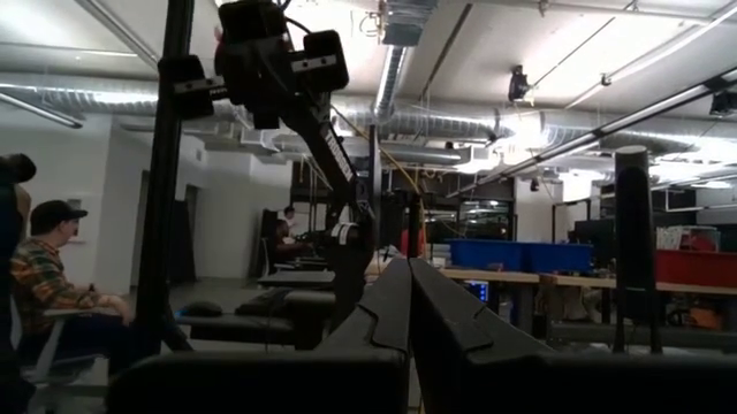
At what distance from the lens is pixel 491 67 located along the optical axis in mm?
3874

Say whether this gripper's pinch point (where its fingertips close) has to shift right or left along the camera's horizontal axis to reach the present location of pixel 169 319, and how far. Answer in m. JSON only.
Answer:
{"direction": "left", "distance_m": 0.365}

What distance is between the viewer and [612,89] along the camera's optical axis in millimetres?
4038

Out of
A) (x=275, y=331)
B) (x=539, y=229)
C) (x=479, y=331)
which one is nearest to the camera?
(x=479, y=331)

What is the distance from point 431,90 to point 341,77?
422.8cm

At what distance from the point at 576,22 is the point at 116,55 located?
4469 mm

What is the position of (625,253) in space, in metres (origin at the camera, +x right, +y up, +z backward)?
(1.077, -0.187, -1.575)

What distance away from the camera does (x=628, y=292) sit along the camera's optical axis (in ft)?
5.147

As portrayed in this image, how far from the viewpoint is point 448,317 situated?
0.228 feet

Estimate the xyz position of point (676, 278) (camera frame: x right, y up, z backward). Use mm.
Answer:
(1868, -425, -2274)

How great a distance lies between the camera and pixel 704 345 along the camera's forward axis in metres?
2.293

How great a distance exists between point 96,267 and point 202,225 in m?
1.549

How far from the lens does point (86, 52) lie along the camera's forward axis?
388.1 centimetres

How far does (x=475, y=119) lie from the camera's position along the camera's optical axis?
14.603 feet

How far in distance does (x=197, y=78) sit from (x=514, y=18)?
135.09 inches

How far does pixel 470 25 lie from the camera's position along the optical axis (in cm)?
328.6

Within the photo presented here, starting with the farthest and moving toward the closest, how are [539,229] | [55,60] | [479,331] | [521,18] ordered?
[539,229]
[55,60]
[521,18]
[479,331]

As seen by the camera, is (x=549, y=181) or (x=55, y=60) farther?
(x=549, y=181)

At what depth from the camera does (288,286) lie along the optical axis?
4.074ft

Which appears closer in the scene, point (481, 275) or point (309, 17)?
point (481, 275)

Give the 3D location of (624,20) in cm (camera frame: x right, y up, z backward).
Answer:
(209.8, 157.0, -307.8)

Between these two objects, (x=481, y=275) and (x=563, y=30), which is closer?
(x=481, y=275)

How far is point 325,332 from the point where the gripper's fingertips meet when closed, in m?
0.995

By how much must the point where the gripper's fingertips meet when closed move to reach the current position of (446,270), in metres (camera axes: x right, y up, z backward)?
(0.452, -0.361, -2.214)

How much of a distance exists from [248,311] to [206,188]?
4.960 meters

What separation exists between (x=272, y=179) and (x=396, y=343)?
5.824 m

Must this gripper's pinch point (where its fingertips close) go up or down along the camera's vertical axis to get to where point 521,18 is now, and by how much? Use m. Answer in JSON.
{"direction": "up", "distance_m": 1.630}
